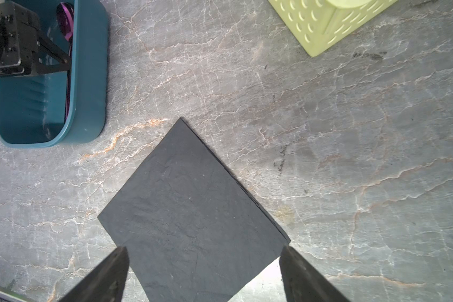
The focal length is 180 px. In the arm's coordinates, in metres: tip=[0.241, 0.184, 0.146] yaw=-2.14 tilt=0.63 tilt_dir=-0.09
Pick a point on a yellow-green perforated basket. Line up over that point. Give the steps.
Yellow-green perforated basket: pixel (320, 21)
Spot straight below the gripper: (236, 206)
Error right in the image ≈ 0.082 m
Error up in the image ≈ 0.159 m
Image right, in the arm's axes = (cos(yaw), sin(yaw)) = (cos(-2.14), sin(-2.14)) = (-0.539, -0.842)
Image up, in the arm's axes = (-sin(yaw), cos(yaw)) = (0.842, -0.539)
Move = error right × image right + error up × image up = 0.082 × (-0.539, -0.842) + 0.159 × (0.842, -0.539) = (0.090, -0.155) m
Target = tip + move = (0.241, 0.184) + (0.090, -0.155) = (0.331, 0.029) m
Length of the move = √(0.090² + (-0.155)²) = 0.179 m
Lined up before the move (within 0.02 m)? 0.179 ≥ 0.02, so no
